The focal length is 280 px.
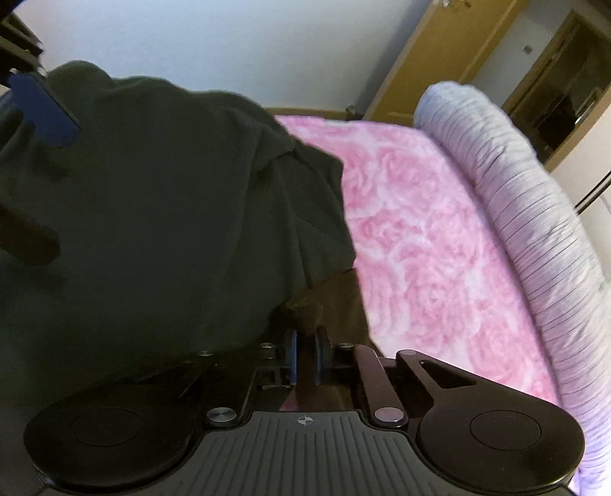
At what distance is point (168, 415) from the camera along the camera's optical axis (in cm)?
5.3

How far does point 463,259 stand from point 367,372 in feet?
0.99

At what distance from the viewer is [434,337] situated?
0.23m

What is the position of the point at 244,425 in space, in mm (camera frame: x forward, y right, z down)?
(54, -11, 38)

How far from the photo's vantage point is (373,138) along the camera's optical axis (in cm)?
36.4

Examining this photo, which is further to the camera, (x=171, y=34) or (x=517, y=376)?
(x=171, y=34)

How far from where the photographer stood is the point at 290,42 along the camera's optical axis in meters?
0.83

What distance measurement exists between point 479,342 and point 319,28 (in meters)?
1.11

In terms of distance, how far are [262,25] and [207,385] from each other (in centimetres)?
108.8

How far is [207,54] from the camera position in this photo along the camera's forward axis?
779mm

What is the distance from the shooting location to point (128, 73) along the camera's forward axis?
71.6cm

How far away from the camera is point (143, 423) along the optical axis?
0.05m

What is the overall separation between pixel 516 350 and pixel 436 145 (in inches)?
14.36

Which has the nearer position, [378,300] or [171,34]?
[378,300]

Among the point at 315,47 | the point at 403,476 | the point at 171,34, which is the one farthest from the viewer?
the point at 315,47

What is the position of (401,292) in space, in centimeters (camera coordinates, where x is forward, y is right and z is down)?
(25.1, 10.3, 3.3)

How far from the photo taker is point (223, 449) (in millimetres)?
45

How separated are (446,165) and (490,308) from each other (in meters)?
0.25

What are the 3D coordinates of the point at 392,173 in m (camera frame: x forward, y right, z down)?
(0.335, 0.128, -0.108)

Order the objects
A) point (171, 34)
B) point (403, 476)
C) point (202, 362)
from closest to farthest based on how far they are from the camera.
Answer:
1. point (403, 476)
2. point (202, 362)
3. point (171, 34)

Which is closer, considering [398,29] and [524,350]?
[524,350]

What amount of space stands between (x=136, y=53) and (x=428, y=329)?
3.648 ft

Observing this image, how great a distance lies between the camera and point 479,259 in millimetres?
318
